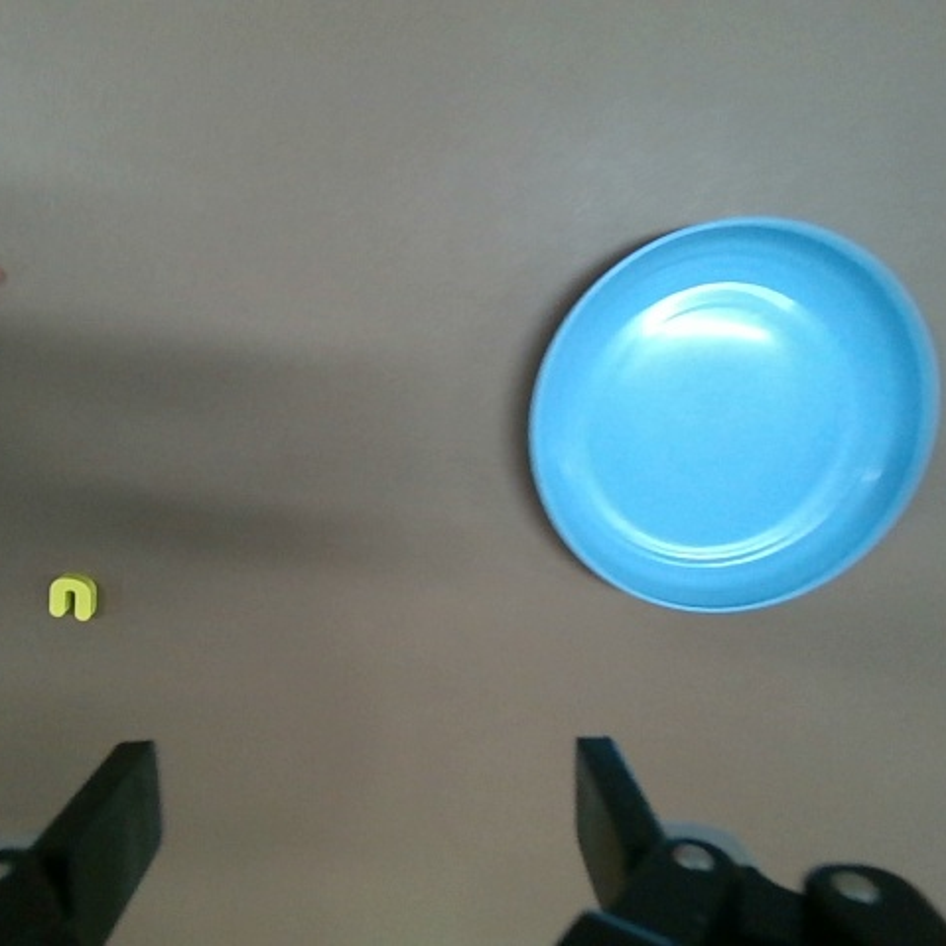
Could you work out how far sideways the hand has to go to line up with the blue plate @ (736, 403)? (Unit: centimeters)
Best guess: 17.7 cm right.
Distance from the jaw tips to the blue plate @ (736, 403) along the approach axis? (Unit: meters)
0.236 m from the fingertips.
